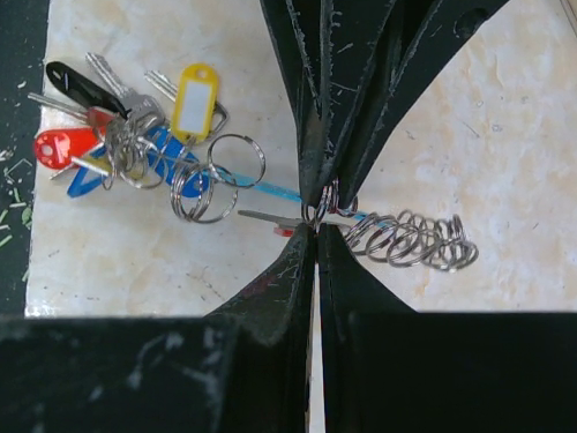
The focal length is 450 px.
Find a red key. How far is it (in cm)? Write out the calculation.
Location: (57, 144)
Opposite edges: (35, 150), (92, 146)
Size in pixels = sqrt((92 - 35)**2 + (150 - 146)**2) = 57 px
Physical size ~ 2.9 cm
Distance from the camera = focal length * physical size / size in pixels = 450 * 2.9 / 57 = 22.9 cm
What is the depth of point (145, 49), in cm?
25.9
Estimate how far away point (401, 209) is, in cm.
32.6
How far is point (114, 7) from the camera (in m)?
0.25
